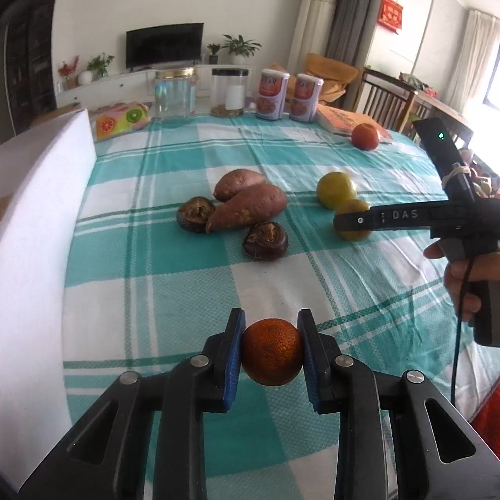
Which way would a fan aimed from the dark brown fruit near (267, 242) at the red fruit near (365, 137) push the air, left or right as seen by the camera?
Right
Were the red fruit near (365, 137) and the dark brown fruit near (267, 242) swapped, would the camera then see the dark brown fruit near (267, 242) to the left or right of the red fruit near (365, 137)?
Right
With y measured upward from the image's bottom edge, which of the red fruit near (365, 137) or the dark brown fruit near (267, 242) comes first when sorting by y descending?
The red fruit
Would an on-camera flash light the red fruit near (365, 137) less strongly than the yellow fruit near (335, 188)?
Yes
Suppose a robot must pull the yellow fruit near (335, 188), not push it, so it lines up with the image centre. Which side of the yellow fruit near (335, 188) should the gripper hold, left or right?
Left
If this photo were mirrored left to right, would the yellow fruit near (335, 188) end up on the right half?
No
